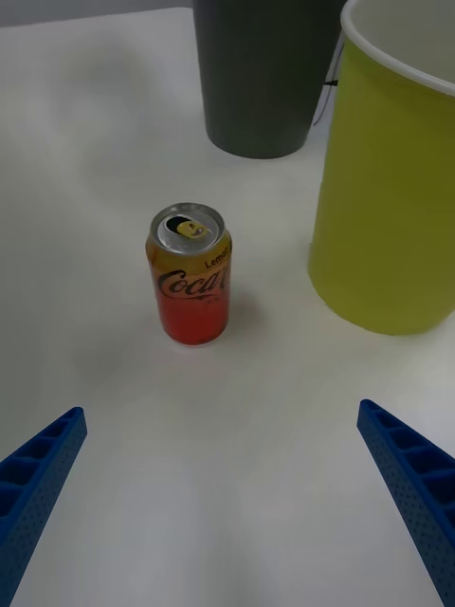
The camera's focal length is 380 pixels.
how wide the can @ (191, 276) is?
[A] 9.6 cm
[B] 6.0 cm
[B]
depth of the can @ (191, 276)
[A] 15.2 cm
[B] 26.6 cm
[B]
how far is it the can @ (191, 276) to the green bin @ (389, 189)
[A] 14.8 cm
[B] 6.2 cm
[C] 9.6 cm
[A]
